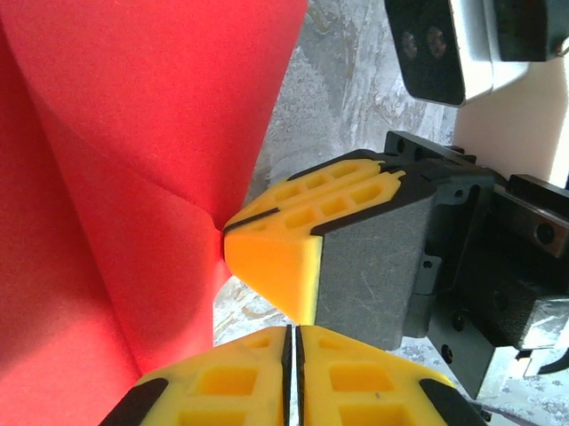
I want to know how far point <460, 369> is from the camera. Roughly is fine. Approximately 12 cm.
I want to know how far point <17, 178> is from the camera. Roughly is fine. Approximately 7 cm.
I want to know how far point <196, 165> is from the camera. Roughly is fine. Approximately 11 cm.
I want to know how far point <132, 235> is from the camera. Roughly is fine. Approximately 9 cm.
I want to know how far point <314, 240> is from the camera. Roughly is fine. Approximately 10 cm.
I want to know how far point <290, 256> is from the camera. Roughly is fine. Approximately 11 cm.
